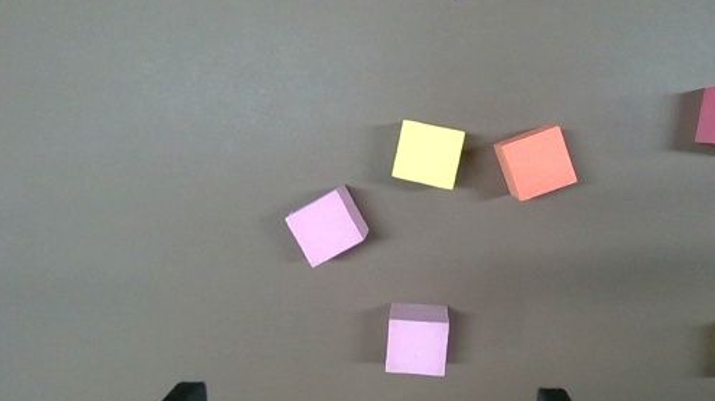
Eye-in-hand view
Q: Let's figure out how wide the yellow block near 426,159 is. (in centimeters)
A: 6.1
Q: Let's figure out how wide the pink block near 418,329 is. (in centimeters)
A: 6.1
